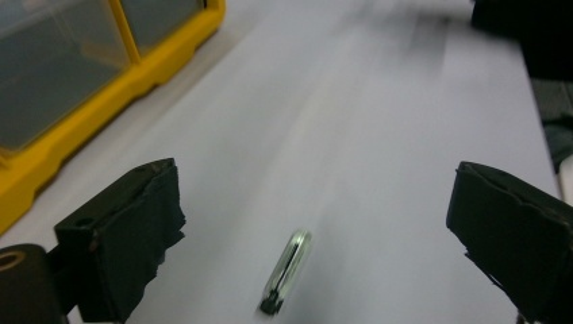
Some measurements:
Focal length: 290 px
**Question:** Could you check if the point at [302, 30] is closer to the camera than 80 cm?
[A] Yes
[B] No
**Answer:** A

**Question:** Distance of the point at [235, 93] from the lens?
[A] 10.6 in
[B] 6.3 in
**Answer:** A

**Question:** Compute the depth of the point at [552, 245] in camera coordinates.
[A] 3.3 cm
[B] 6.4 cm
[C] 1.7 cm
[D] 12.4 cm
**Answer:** B

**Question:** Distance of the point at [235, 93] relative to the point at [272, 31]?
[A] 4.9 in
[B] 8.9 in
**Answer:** A

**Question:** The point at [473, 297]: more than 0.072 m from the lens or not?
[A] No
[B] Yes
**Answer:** B

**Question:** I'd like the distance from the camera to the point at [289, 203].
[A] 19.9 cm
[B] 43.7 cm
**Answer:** A

